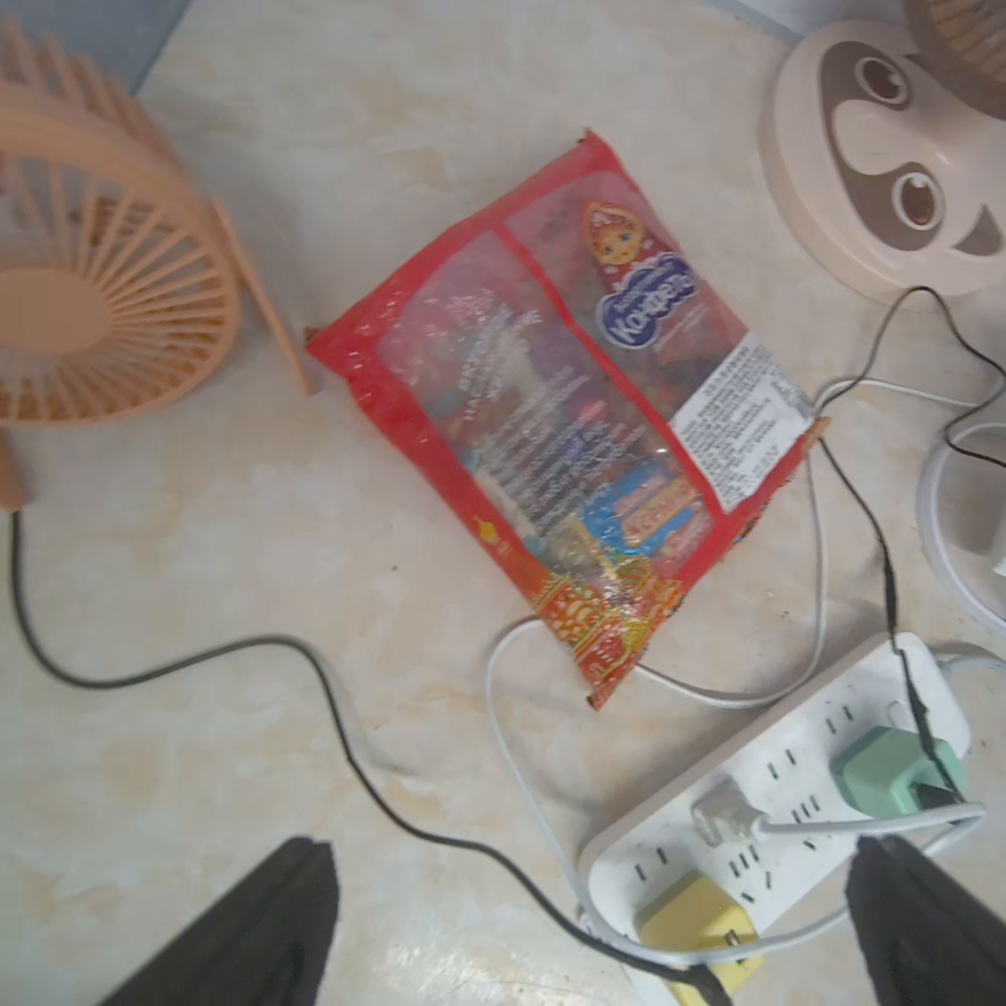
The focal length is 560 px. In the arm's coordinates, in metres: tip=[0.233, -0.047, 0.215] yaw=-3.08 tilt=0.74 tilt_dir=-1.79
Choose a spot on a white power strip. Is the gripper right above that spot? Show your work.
White power strip: at (800, 765)
Spot straight below the gripper: (471, 719)
Offset right in the image ≈ 0.169 m
Offset up in the image ≈ -0.023 m
Image right, in the arm's axes = (cos(yaw), sin(yaw)) = (cos(-3.08), sin(-3.08)) = (-0.998, -0.062)
Image up, in the arm's axes = (-sin(yaw), cos(yaw)) = (0.062, -0.998)
Move = offset right × image right + offset up × image up = 0.169 × (-0.998, -0.062) + (-0.023) × (0.062, -0.998) = (-0.170, 0.012) m
Goal = tip + move = (0.233, -0.047) + (-0.170, 0.012) = (0.063, -0.035) m
Distance to move = √((-0.170)² + 0.012²) = 0.170 m
Lined up (within 0.02 m)? 0.170 ≥ 0.02, so no
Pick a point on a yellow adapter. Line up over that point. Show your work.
Yellow adapter: at (694, 926)
Spot straight below the gripper: (471, 719)
Offset right in the image ≈ 0.091 m
Offset up in the image ≈ -0.075 m
Image right, in the arm's axes = (cos(yaw), sin(yaw)) = (cos(-3.08), sin(-3.08)) = (-0.998, -0.062)
Image up, in the arm's axes = (-sin(yaw), cos(yaw)) = (0.062, -0.998)
Move = offset right × image right + offset up × image up = 0.091 × (-0.998, -0.062) + (-0.075) × (0.062, -0.998) = (-0.095, 0.069) m
Goal = tip + move = (0.233, -0.047) + (-0.095, 0.069) = (0.138, 0.022) m
Distance to move = √((-0.095)² + 0.069²) = 0.117 m
Lined up before moving (within 0.02 m)? 0.117 ≥ 0.02, so no
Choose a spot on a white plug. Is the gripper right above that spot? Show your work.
White plug: at (719, 806)
Spot straight below the gripper: (471, 719)
Offset right in the image ≈ 0.116 m
Offset up in the image ≈ -0.037 m
Image right, in the arm's axes = (cos(yaw), sin(yaw)) = (cos(-3.08), sin(-3.08)) = (-0.998, -0.062)
Image up, in the arm's axes = (-sin(yaw), cos(yaw)) = (0.062, -0.998)
Move = offset right × image right + offset up × image up = 0.116 × (-0.998, -0.062) + (-0.037) × (0.062, -0.998) = (-0.118, 0.030) m
Goal = tip + move = (0.233, -0.047) + (-0.118, 0.030) = (0.115, -0.017) m
Distance to move = √((-0.118)² + 0.030²) = 0.122 m
Lined up (within 0.02 m)? 0.122 ≥ 0.02, so no
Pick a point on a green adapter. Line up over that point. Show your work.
Green adapter: at (886, 770)
Spot straight below the gripper: (471, 719)
Offset right in the image ≈ 0.190 m
Offset up in the image ≈ -0.021 m
Image right, in the arm's axes = (cos(yaw), sin(yaw)) = (cos(-3.08), sin(-3.08)) = (-0.998, -0.062)
Image up, in the arm's axes = (-sin(yaw), cos(yaw)) = (0.062, -0.998)
Move = offset right × image right + offset up × image up = 0.190 × (-0.998, -0.062) + (-0.021) × (0.062, -0.998) = (-0.191, 0.009) m
Goal = tip + move = (0.233, -0.047) + (-0.191, 0.009) = (0.042, -0.038) m
Distance to move = √((-0.191)² + 0.009²) = 0.191 m
Lined up before moving (within 0.02 m)? 0.191 ≥ 0.02, so no
